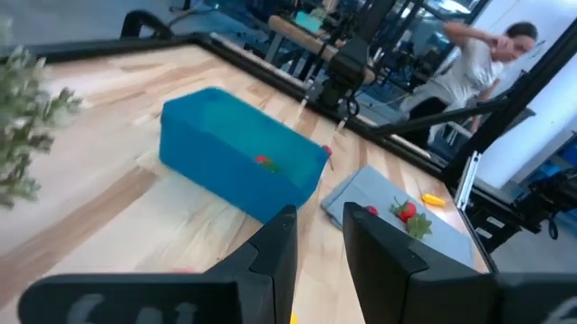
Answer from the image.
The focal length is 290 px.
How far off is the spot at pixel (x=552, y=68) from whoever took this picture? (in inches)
About 23.7 inches.
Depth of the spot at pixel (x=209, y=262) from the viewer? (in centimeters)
About 25.9 centimeters.
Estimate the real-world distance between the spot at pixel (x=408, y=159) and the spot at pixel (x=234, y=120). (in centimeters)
About 51.1 centimeters.
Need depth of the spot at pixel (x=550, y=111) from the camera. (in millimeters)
About 3548 millimeters.
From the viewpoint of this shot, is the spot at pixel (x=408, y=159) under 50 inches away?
Yes.
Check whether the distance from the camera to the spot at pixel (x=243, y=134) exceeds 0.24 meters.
Yes.
